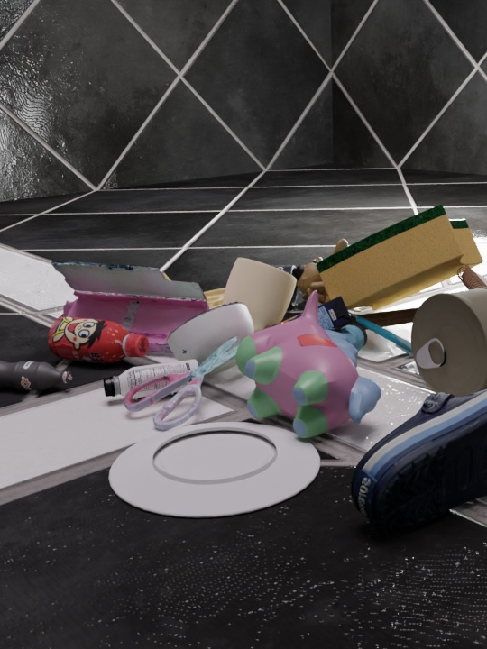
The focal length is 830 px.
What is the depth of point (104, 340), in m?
1.107
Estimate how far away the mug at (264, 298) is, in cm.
125.1
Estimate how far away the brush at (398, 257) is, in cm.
123.3
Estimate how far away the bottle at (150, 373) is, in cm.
100.9
